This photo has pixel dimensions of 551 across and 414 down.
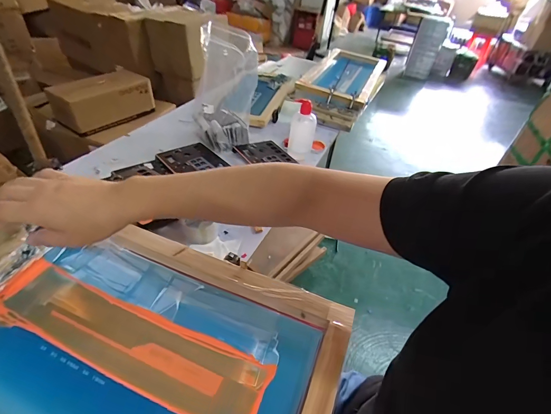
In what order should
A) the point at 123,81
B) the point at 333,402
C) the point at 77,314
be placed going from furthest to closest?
the point at 123,81
the point at 77,314
the point at 333,402

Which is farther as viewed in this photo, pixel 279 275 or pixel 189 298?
pixel 279 275

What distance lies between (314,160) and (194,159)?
383 millimetres

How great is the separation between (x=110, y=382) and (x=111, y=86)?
1464 mm

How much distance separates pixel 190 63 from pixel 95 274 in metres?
1.585

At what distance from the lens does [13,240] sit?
0.407 metres

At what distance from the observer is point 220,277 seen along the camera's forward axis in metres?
0.430

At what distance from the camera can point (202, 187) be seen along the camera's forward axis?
380mm

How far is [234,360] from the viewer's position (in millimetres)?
369

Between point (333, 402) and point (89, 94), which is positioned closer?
point (333, 402)

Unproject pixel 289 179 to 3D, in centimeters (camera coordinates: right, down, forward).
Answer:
(1.8, -3.5, 38.3)

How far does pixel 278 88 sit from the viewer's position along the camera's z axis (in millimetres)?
1251

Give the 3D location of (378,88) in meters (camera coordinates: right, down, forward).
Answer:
(0.540, -0.624, 1.590)

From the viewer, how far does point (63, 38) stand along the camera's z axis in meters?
1.932

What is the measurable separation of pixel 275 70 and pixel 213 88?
80.1cm

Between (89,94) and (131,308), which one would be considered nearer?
(131,308)

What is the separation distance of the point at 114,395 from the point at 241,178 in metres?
0.284

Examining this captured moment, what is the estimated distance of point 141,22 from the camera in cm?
165.5

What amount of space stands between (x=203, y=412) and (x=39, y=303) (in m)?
0.271

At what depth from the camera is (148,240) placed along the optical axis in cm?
47.1

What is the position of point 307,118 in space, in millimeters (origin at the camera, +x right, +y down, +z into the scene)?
(94, -261, 887)

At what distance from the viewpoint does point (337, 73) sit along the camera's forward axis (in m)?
1.478

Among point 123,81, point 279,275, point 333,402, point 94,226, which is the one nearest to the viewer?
point 333,402
